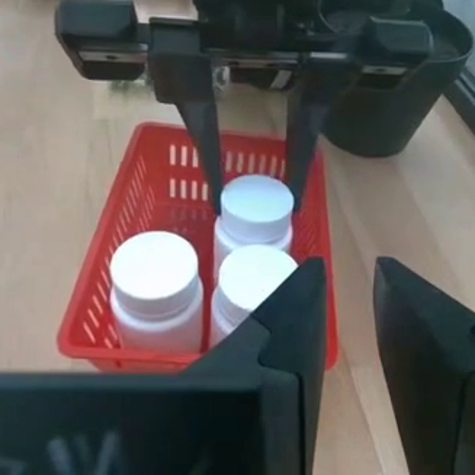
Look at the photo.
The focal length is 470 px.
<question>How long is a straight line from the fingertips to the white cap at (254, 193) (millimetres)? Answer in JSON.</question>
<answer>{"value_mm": 130}</answer>
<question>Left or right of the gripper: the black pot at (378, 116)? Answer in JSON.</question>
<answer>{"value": "right"}</answer>
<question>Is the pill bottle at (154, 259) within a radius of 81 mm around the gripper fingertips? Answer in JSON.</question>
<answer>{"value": false}</answer>
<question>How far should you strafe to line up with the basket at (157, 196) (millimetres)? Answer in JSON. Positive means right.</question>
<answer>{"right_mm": -106}</answer>
